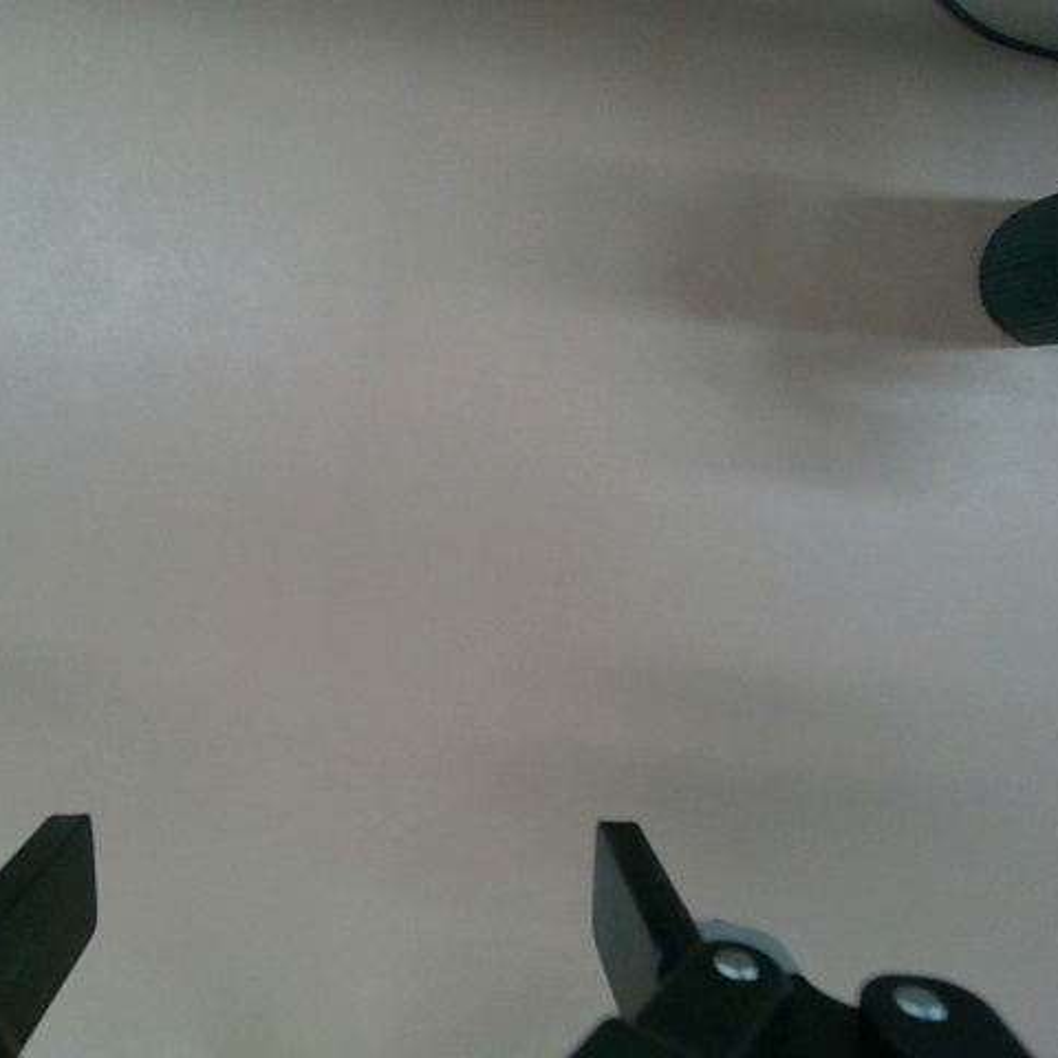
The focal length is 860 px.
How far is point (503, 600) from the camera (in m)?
0.60
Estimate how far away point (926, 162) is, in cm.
55.4
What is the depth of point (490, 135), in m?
0.56
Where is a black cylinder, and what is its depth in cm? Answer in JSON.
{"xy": [1048, 258], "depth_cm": 48.8}
